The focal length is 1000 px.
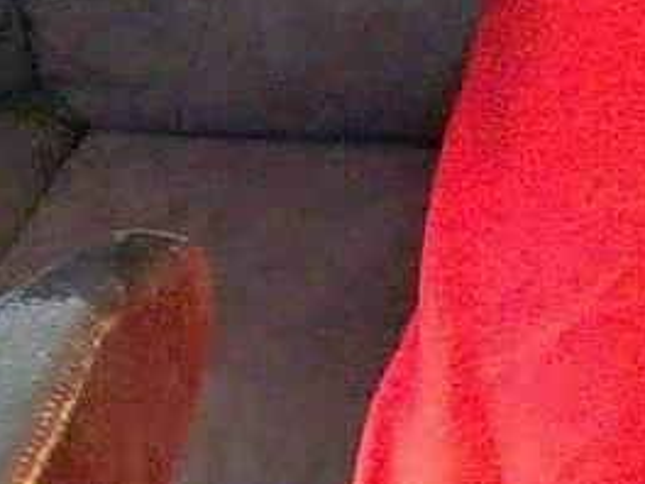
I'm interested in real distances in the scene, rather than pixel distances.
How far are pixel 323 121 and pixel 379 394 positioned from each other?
0.229m

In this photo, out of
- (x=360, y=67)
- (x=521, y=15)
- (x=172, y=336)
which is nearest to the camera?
(x=172, y=336)

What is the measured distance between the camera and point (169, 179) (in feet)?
1.847

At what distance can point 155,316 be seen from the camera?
0.280 ft

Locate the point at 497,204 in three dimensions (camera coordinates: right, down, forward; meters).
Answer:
(0.069, -0.015, 0.385)

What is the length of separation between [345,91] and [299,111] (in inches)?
1.22

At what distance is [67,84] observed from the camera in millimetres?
614

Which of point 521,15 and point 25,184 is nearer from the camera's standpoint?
point 521,15

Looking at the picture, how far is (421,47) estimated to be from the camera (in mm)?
529

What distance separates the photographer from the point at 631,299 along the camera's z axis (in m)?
0.334

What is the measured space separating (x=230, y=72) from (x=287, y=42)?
0.040 meters

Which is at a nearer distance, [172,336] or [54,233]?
[172,336]

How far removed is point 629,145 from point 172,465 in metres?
0.312

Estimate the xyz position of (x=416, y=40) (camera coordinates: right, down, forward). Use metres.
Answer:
(0.051, -0.109, 0.528)

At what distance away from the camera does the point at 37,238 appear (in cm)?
54.9

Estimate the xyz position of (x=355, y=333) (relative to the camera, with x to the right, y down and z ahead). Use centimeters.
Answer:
(1.6, 4.2, 45.8)

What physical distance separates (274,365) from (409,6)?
0.670 ft

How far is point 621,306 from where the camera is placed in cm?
33.4

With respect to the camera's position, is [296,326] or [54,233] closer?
[296,326]

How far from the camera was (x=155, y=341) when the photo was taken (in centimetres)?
8.6

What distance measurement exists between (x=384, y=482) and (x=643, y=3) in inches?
8.86

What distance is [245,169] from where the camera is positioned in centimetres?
55.7

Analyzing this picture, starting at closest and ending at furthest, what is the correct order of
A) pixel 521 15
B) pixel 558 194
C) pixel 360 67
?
pixel 558 194 → pixel 521 15 → pixel 360 67
